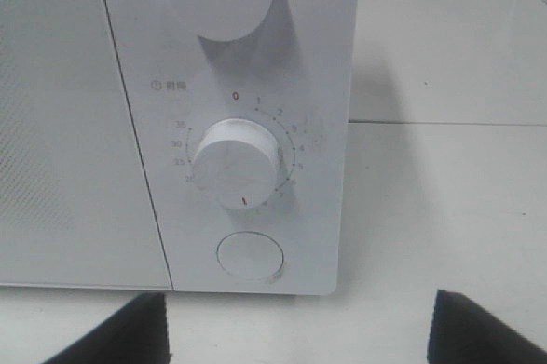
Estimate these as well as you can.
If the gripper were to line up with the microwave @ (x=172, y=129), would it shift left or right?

Looks like left.

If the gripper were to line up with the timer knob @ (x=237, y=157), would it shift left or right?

Looks like left.

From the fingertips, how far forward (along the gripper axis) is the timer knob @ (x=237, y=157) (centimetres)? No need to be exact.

About 9 cm along the axis.

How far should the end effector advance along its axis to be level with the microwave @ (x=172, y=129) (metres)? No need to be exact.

0.10 m from the fingertips.

